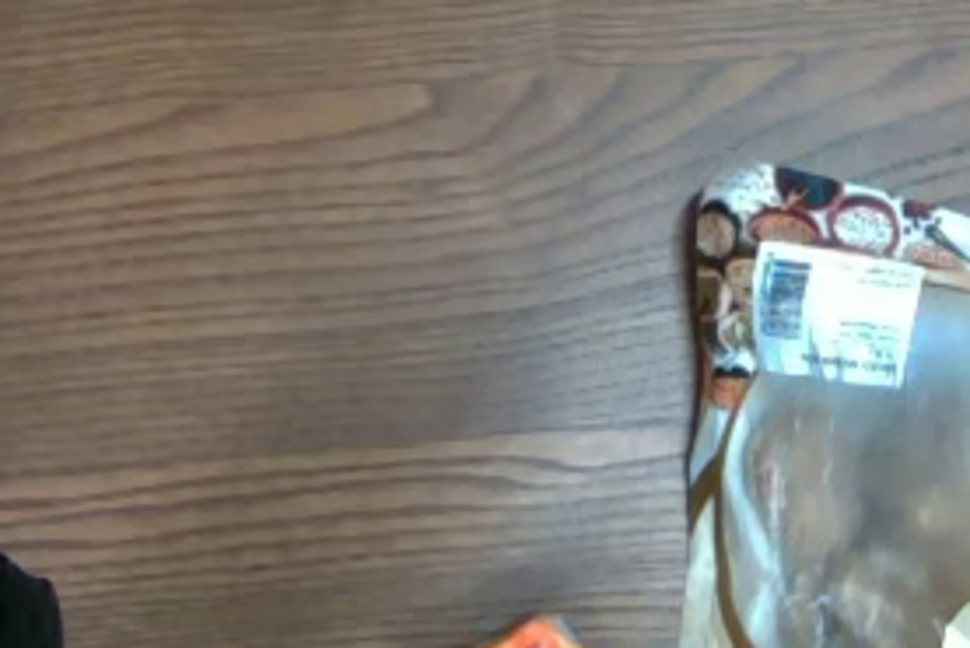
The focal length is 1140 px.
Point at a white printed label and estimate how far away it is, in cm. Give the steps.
Location: (835, 299)
Edges: (753, 303), (912, 329)
Span in the image = √((912 - 753)² + (329 - 303)²) = 161 px
Actual span ≈ 4.6 cm
Depth = focal length × actual span / span in the image = 1140 × 4.6 / 161 = 32.6 cm
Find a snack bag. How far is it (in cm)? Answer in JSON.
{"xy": [936, 362], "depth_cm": 31.2}
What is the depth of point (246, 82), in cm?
39.5
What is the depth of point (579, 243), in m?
0.384
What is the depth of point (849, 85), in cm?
40.1
